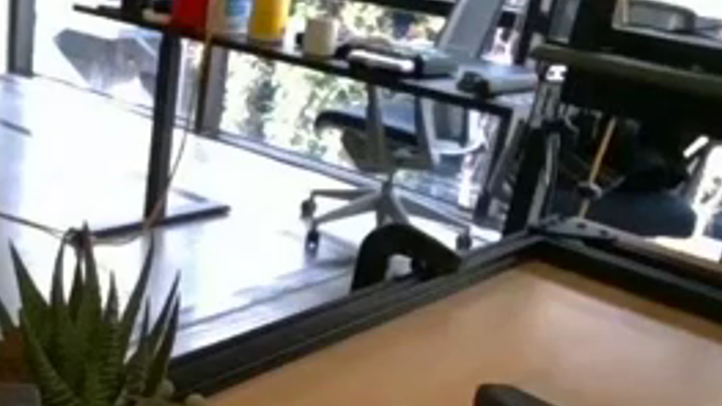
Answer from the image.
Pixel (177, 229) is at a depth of 3.13 m.
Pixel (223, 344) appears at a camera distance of 0.54 m.
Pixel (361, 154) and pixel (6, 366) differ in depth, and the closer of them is pixel (6, 366).
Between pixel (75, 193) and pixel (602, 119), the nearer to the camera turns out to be pixel (602, 119).
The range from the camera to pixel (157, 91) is 2.92 m.
